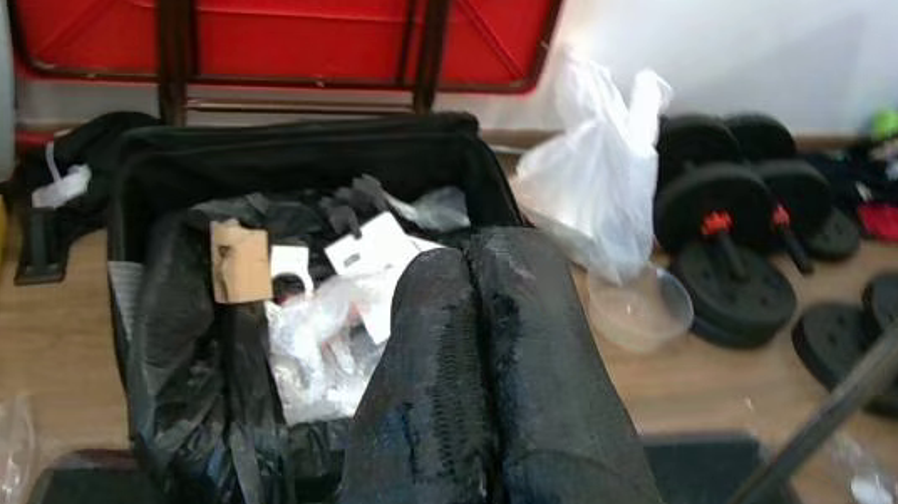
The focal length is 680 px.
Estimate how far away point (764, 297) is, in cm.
112.6
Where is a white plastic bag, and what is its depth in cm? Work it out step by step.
Pixel: (583, 186)
Edges: (573, 258), (611, 81)
Size in pixels = √((611 − 573)² + (258 − 81)²) = 181 px
Physical size ≈ 31.8 cm
Depth = focal length × physical size / size in pixels = 680 × 31.8 / 181 = 119.5 cm
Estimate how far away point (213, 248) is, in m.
0.802
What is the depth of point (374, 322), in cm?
79.5
